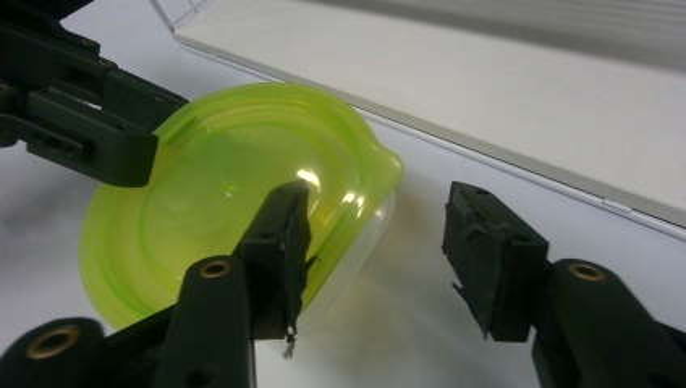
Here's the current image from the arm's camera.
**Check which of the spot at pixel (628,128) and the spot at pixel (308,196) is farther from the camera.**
spot at pixel (628,128)

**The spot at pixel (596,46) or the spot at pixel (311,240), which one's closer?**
spot at pixel (311,240)

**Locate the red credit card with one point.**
not in view

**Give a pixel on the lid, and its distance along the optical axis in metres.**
(219,201), 0.107m

